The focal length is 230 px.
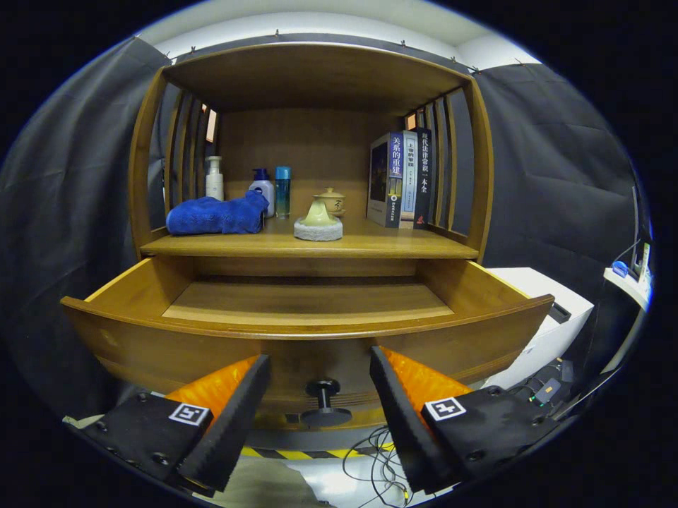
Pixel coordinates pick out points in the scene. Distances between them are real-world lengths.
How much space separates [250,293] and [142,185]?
302mm

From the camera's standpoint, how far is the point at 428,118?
44.3 cm

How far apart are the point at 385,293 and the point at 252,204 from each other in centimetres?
31.3

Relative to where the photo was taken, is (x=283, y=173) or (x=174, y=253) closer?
(x=174, y=253)

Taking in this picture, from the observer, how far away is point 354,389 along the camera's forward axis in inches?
5.85

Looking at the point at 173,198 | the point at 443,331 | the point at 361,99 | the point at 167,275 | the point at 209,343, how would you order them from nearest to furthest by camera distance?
the point at 209,343
the point at 443,331
the point at 167,275
the point at 173,198
the point at 361,99

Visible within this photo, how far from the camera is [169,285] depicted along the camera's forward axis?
332mm

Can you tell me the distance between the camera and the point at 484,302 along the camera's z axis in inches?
11.57

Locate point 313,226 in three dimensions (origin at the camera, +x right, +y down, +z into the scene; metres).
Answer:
(-0.038, -0.048, 0.342)

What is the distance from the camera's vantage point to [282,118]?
0.547 metres

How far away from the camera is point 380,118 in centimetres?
58.4

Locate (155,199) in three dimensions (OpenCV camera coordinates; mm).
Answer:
(-927, -340, 873)

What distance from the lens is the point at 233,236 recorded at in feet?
1.160

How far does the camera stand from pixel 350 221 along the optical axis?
0.553 m

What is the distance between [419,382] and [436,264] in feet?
1.261

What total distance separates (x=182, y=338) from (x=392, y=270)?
464 millimetres

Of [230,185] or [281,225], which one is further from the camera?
[230,185]

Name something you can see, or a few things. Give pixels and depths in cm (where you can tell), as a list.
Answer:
- small lidded tan cup (331,200)
- slim teal bottle (282,190): 54.2 cm
- folded blue towel (216,215): 33.6 cm
- white pump bottle (214,178): 48.7 cm
- round black knob (323,402)
- wooden countertop (396,247): 33.5 cm
